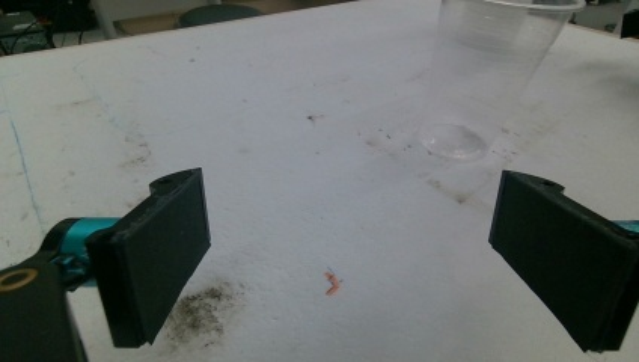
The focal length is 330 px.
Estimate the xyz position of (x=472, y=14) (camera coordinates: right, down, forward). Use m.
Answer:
(0.079, -0.087, 0.169)

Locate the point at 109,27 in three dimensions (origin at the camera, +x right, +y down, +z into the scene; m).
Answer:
(-0.951, -0.692, 1.464)

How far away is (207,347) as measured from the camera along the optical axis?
4.59 inches

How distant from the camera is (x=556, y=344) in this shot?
126 mm

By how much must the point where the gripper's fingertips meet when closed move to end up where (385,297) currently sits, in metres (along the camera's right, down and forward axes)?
(0.018, 0.042, 0.024)

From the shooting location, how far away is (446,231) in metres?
0.17

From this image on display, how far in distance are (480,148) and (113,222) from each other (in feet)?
0.70

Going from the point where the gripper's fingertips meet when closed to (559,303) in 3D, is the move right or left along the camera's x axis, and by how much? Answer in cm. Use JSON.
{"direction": "right", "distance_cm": 4.7}

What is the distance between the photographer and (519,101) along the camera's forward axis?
11.75 inches

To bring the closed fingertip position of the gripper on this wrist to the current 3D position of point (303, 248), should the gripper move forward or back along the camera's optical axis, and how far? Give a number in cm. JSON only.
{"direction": "forward", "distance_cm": 4.1}

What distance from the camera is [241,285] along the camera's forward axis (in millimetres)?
137

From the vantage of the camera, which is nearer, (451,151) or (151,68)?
(451,151)

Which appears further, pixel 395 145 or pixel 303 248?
pixel 395 145

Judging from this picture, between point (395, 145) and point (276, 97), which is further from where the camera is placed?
point (276, 97)

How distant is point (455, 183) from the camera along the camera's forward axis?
0.654 ft

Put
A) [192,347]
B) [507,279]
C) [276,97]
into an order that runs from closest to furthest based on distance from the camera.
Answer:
[192,347]
[507,279]
[276,97]

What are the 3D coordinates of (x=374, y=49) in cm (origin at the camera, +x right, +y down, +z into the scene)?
(6.6, -15.9, 39.2)

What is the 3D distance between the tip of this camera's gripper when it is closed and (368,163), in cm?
10.0

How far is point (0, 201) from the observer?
166mm

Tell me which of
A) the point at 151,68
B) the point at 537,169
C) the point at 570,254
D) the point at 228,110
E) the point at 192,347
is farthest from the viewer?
the point at 151,68

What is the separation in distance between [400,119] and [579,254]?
19.7cm

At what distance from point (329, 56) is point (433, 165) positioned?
0.20 meters

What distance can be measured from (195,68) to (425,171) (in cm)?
23.5

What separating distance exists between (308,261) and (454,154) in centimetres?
13.1

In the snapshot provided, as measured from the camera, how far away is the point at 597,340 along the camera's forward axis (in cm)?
6.7

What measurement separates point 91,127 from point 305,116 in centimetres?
14.9

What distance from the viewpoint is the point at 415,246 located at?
159mm
